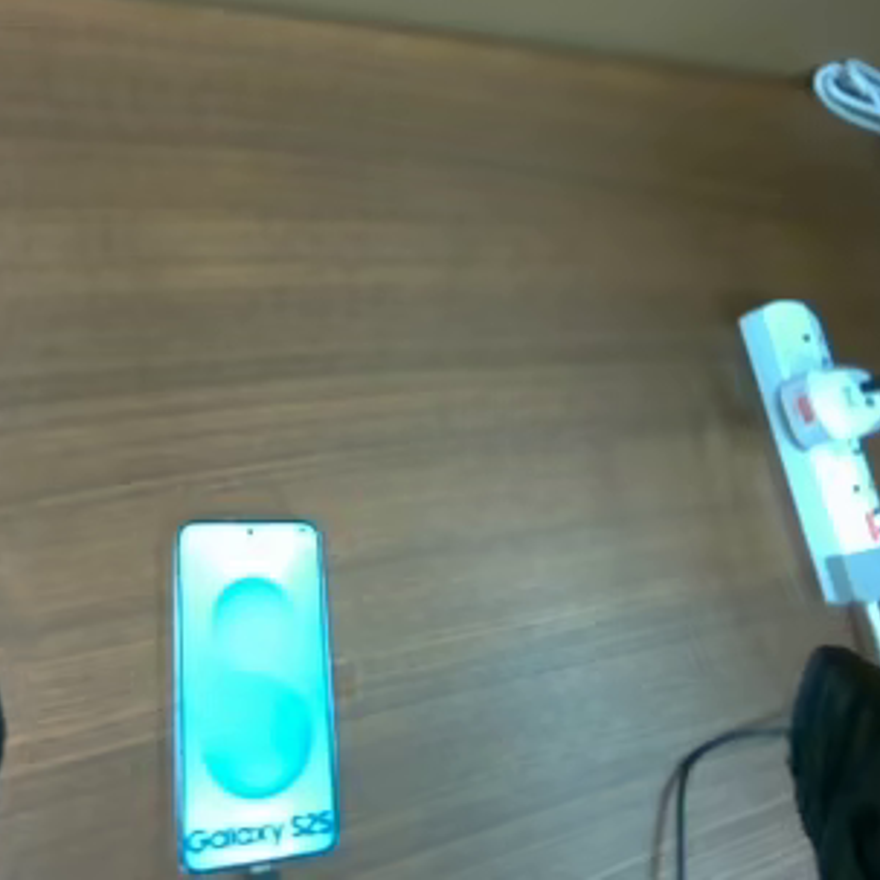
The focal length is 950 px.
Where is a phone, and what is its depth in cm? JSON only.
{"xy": [257, 733], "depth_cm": 41.2}
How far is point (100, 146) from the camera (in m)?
0.480
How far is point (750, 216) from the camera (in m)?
0.703
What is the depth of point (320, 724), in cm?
42.5
